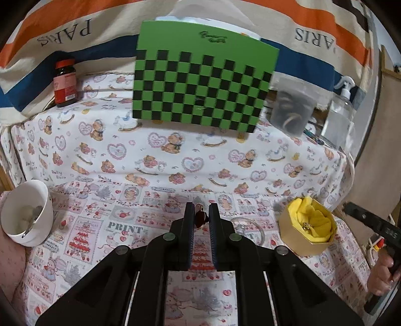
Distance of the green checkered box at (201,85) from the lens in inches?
6.5 inches.
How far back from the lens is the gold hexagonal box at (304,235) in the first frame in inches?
7.9 inches.
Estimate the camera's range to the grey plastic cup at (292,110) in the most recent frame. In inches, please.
9.4 inches.
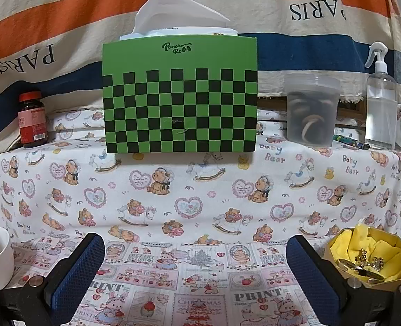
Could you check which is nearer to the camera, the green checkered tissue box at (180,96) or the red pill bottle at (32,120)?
The green checkered tissue box.
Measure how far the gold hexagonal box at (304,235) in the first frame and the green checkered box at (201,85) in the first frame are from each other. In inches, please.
11.1 inches.
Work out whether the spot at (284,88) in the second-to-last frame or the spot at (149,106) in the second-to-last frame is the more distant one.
The spot at (284,88) in the second-to-last frame.
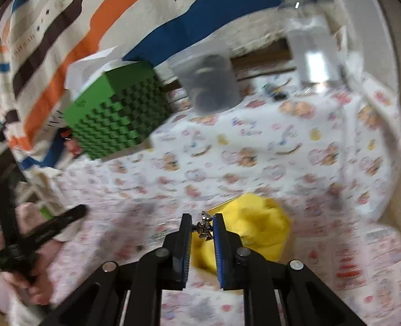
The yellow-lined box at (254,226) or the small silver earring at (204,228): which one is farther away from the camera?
The yellow-lined box.
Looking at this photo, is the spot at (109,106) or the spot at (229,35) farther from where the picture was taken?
The spot at (109,106).
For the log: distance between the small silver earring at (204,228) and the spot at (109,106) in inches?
9.2 inches.
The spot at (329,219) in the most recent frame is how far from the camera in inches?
7.3 inches.
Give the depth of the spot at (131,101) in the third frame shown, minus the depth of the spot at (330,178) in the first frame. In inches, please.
-2.1 inches.
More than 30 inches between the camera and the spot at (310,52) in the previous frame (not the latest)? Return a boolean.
False
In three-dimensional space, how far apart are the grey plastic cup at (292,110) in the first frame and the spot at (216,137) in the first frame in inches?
6.3 inches.
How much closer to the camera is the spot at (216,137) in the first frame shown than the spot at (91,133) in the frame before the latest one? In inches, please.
4.9 inches.
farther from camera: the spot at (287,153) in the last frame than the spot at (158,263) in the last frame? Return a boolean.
True
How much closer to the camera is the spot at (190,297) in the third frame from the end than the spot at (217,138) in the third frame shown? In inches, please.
4.4 inches.
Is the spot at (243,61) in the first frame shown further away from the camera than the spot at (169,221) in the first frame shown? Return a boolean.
False
